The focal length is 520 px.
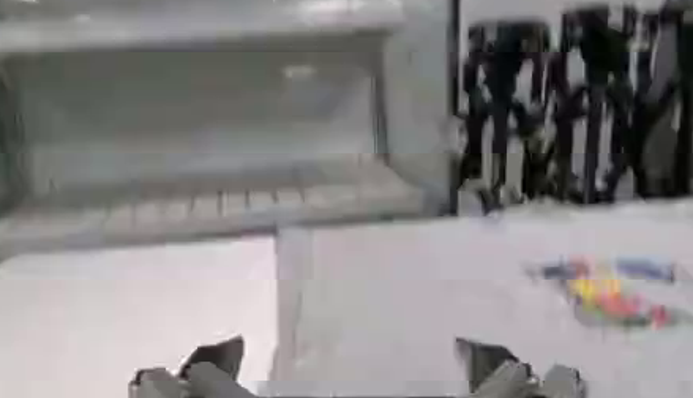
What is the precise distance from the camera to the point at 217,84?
1328 millimetres

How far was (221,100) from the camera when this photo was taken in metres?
1.339

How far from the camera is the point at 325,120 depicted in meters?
1.405

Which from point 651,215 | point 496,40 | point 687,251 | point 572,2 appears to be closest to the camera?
point 687,251

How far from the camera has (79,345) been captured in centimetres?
44.1

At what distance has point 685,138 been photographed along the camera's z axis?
4.486ft

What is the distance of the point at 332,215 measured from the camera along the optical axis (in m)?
1.047

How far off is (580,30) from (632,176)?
1.431 ft

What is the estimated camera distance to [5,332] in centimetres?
46.7

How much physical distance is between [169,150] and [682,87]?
52.11 inches

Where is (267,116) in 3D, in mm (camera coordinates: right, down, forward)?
(-209, -216, 1372)

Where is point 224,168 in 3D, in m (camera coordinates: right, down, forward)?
(-0.324, -0.081, 1.373)

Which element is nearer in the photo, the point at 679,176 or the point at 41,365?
the point at 41,365

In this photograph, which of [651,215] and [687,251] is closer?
[687,251]

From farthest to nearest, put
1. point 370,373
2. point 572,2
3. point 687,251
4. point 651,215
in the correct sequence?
1. point 572,2
2. point 651,215
3. point 687,251
4. point 370,373

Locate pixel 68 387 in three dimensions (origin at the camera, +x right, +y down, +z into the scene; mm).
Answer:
(-215, 145, 383)

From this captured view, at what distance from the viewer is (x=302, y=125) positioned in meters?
1.396

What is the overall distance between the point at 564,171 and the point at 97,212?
1.089m

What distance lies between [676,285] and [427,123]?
63.7cm

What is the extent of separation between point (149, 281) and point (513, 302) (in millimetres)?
383

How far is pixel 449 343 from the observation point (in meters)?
0.423

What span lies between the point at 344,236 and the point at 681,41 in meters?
1.170

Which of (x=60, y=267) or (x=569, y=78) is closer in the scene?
(x=60, y=267)
